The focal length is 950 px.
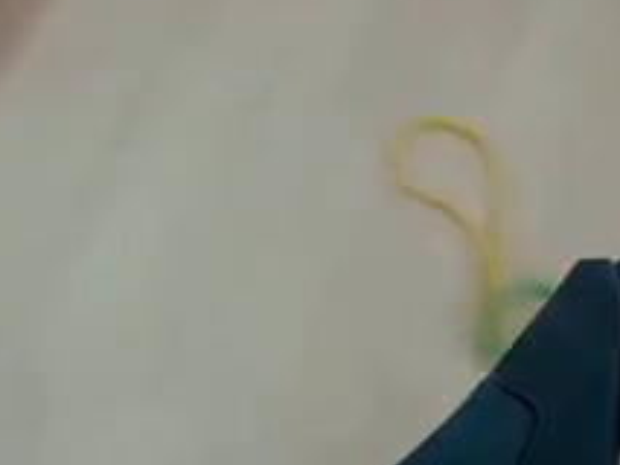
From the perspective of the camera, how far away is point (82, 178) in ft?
0.934

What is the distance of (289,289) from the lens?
0.882 ft

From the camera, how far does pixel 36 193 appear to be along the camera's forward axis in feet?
0.936

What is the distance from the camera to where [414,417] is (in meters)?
0.255

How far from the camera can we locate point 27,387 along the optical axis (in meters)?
0.269

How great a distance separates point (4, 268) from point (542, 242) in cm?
14.8

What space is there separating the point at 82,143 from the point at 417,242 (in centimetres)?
10.1

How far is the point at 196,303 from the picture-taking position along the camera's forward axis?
27.0cm

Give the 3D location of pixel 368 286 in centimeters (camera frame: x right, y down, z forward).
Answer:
(1.7, 1.5, 26.7)

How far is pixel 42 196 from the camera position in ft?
0.934

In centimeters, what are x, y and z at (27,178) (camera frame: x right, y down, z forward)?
(-7.8, -1.6, 28.7)

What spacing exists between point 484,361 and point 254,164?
0.087 meters

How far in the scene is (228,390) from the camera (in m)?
0.263

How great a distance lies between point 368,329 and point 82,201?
89 millimetres

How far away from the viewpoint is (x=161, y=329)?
0.270 meters

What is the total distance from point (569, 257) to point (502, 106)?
1.98 inches

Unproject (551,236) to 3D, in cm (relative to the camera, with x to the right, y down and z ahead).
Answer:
(6.9, 0.2, 26.4)

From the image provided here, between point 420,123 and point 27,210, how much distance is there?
11.3 centimetres
